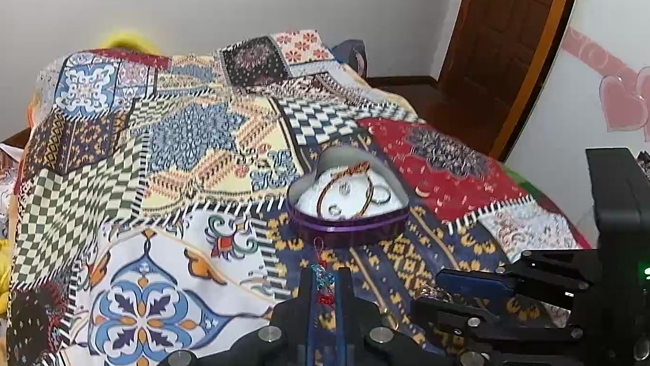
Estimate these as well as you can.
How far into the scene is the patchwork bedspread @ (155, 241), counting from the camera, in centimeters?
20.5 cm
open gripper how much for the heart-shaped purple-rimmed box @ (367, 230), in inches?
3.9 in
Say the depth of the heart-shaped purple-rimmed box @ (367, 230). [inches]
8.9 in
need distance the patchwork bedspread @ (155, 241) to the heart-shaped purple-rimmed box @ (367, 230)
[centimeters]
17.1 cm
